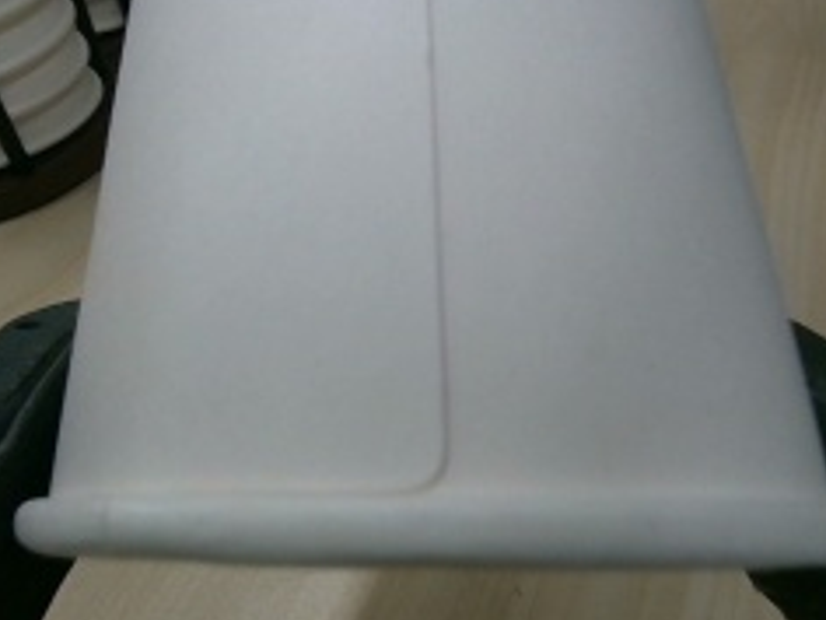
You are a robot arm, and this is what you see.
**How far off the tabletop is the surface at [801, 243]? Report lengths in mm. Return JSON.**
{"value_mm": 0}

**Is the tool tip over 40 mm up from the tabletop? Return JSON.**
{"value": true}

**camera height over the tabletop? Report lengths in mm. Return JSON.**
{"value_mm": 156}

